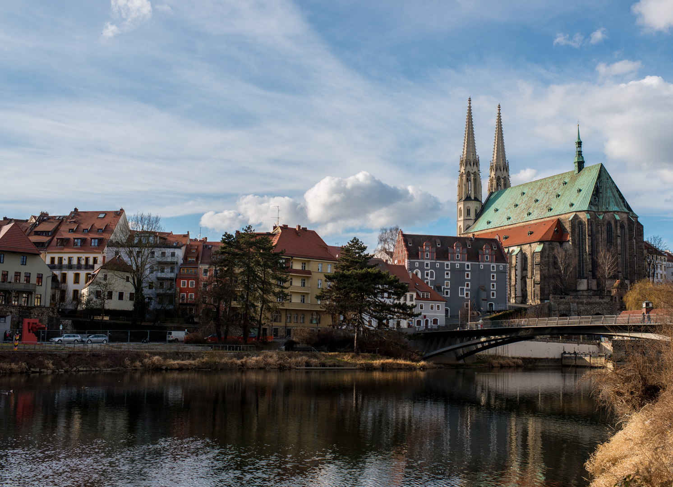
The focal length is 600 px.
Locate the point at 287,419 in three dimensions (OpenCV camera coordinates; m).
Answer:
(-2.50, 8.96, 30.53)

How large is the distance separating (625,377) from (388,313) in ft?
128

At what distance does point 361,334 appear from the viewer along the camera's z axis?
217 feet

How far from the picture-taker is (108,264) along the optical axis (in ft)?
235

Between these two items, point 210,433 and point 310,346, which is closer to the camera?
point 210,433

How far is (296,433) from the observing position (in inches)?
1065

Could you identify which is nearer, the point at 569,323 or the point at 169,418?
the point at 169,418

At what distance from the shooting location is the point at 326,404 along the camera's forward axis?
36.0m

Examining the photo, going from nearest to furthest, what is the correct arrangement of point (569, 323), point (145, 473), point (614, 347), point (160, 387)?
point (145, 473) → point (160, 387) → point (569, 323) → point (614, 347)

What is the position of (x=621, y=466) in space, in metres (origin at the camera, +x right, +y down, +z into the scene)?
(8.49, 6.64, 17.83)

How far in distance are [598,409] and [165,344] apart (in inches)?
1495

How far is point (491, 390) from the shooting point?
5050 cm

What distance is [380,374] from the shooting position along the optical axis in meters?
56.8

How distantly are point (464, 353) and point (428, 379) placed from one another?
20595mm

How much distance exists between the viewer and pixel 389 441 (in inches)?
1043

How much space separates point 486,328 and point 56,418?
45018 millimetres

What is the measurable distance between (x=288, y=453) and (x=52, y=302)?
6207 centimetres

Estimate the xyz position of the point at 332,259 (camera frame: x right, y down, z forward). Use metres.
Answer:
(-0.49, 2.07, 77.25)

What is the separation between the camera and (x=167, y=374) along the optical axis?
48844 millimetres

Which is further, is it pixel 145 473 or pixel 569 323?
pixel 569 323

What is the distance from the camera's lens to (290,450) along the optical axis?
77.8 ft

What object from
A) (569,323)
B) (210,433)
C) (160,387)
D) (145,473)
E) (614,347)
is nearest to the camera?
(145,473)

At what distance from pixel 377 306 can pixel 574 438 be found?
35.7m
